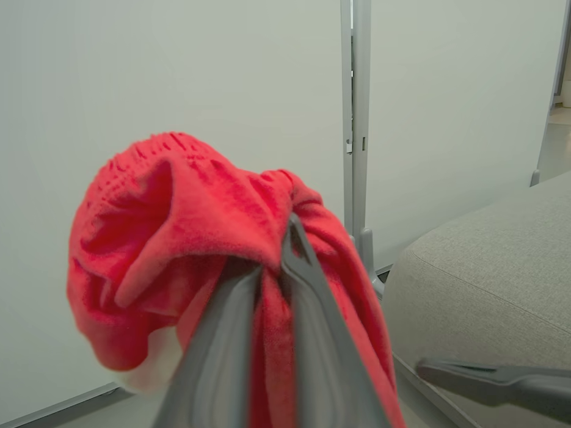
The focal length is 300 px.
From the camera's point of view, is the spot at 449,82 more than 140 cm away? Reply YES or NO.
NO.
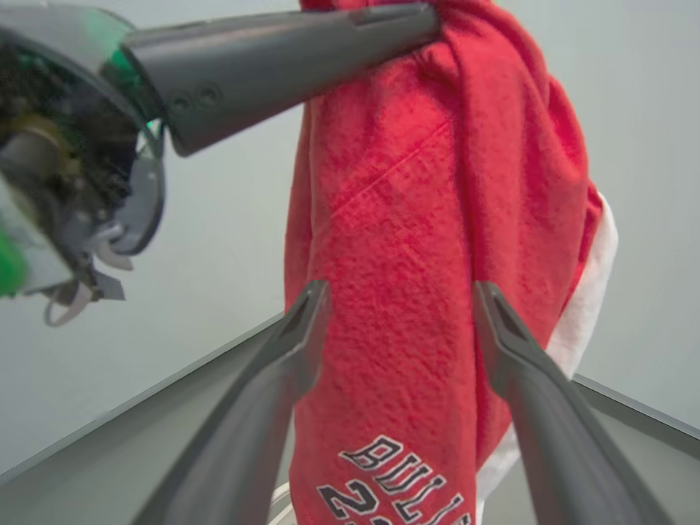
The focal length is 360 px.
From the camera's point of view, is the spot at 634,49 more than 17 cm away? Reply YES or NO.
YES.
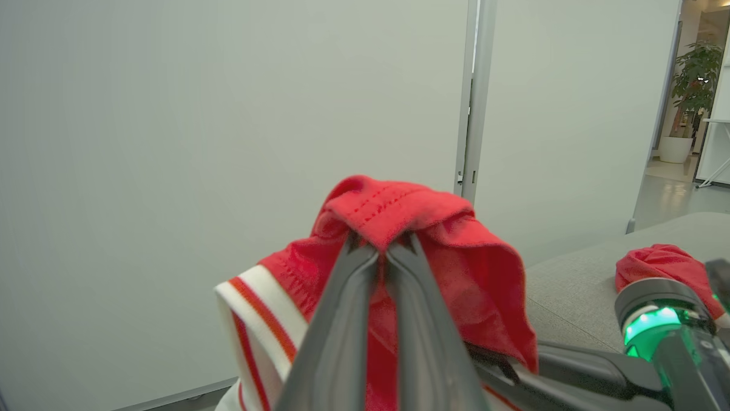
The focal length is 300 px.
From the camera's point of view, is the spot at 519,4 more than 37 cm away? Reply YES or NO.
YES.
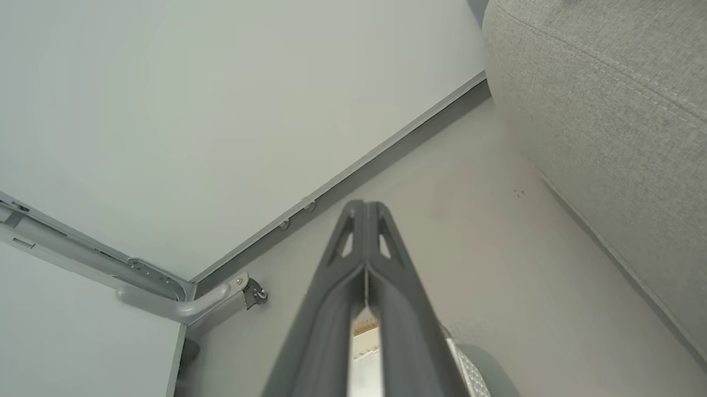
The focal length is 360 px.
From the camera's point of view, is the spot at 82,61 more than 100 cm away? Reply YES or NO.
NO.
